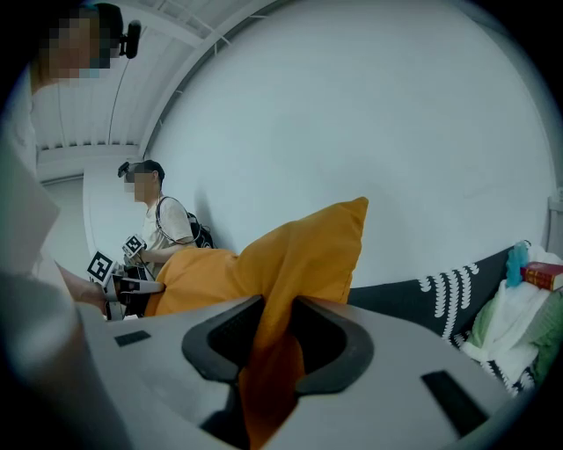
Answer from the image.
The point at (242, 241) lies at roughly 722 mm from the camera.
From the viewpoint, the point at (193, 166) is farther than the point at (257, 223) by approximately 207 mm.
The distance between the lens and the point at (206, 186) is 811 mm.
